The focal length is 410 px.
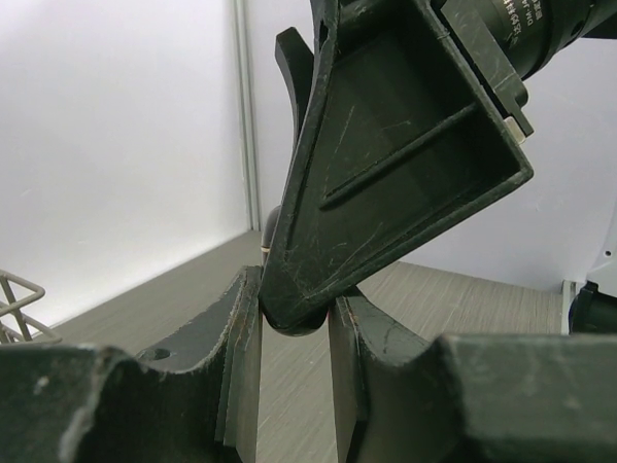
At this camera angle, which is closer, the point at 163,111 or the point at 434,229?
the point at 434,229

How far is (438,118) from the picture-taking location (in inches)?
4.45

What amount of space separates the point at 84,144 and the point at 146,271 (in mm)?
287

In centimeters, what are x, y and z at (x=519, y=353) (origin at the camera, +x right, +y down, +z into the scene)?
(1.8, 1.0, 3.4)

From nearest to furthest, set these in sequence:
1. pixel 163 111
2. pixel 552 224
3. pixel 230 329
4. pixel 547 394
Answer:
1. pixel 547 394
2. pixel 230 329
3. pixel 552 224
4. pixel 163 111

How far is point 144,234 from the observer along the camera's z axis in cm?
84.2

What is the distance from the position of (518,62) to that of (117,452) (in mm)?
154

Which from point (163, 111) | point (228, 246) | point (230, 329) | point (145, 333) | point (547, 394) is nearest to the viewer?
point (547, 394)

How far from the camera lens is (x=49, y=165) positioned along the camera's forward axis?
66.4 cm

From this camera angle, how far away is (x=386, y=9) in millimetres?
108

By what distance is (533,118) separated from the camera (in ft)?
2.30

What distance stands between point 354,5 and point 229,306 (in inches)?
3.37

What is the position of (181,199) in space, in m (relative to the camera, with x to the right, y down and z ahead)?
(-0.286, -0.073, 0.909)

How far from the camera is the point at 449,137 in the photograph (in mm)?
114

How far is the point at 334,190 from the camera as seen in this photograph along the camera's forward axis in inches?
4.43

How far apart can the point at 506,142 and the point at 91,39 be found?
2.551ft

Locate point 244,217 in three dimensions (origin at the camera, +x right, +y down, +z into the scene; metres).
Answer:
(-0.174, -0.038, 1.102)

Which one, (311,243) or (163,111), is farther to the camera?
(163,111)

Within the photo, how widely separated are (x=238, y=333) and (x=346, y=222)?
0.144 feet

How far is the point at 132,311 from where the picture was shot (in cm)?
72.2

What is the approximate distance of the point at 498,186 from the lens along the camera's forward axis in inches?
4.06

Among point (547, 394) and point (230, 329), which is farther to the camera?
point (230, 329)

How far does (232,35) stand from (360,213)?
38.12 inches
